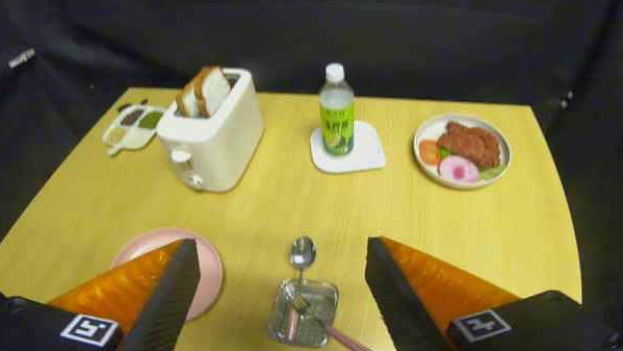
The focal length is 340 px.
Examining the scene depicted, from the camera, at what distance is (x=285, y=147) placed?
2.379ft

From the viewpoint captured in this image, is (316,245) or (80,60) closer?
(316,245)

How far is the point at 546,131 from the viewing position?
0.869 metres

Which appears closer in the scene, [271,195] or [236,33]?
[271,195]

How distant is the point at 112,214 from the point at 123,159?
0.186m

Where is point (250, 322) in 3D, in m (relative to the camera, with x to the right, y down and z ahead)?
(-0.085, 0.256, 0.463)

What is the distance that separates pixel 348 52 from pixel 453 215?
0.490m

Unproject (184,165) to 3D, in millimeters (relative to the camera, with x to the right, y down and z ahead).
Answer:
(-226, -16, 584)

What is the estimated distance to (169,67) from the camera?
0.892m

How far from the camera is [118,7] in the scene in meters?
0.726

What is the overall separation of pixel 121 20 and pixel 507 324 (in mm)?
1055

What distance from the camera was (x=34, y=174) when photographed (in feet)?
3.206

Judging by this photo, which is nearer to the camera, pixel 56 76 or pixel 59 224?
pixel 59 224

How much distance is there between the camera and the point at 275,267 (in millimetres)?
527

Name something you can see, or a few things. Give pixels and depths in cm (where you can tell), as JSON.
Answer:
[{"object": "bottle", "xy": [338, 109], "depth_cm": 56.4}, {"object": "wooden table", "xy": [442, 219], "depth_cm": 55.2}, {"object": "spoon", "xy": [304, 253], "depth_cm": 51.3}, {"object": "wire cutlery holder", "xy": [304, 314]}, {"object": "pink-handled utensil", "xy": [339, 337]}, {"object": "white coaster", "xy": [362, 156], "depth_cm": 66.1}]

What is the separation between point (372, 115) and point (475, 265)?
0.452 meters

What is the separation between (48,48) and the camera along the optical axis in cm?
84.5

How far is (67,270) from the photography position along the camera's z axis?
0.523m
